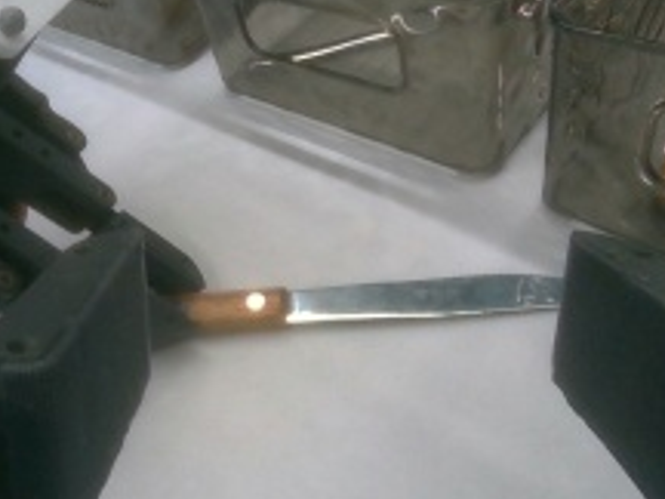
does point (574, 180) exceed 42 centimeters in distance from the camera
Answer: no
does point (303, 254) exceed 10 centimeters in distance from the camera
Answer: yes
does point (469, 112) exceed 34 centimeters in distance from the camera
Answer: no
